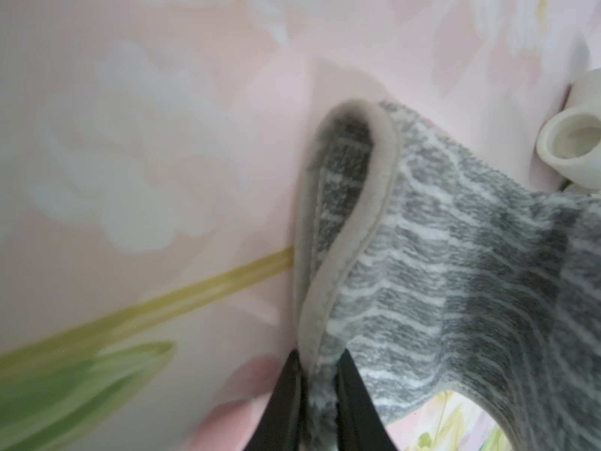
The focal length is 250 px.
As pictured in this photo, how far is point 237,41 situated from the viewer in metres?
0.07

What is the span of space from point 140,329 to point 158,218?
0.095 feet

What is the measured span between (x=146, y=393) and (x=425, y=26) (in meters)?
0.15

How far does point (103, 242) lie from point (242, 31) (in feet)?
0.19

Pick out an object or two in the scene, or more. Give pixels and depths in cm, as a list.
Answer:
- dishcloth (451, 265): 10.6 cm

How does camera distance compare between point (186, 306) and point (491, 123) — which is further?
point (491, 123)

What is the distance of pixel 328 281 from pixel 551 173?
0.672ft

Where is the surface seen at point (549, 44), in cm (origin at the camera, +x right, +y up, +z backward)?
(14.2, 9.6, -13.0)

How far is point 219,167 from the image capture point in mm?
70

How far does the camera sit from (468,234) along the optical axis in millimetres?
105

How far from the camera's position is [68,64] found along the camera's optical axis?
0.05 meters

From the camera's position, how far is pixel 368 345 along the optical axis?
10.0 cm

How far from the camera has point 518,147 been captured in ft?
0.46

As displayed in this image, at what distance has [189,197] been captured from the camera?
69 mm

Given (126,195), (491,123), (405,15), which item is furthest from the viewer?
(491,123)

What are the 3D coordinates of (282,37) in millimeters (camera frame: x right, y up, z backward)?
(-5, 48, -69)

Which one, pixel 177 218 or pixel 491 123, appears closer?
pixel 177 218

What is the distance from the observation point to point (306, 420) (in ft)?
0.26
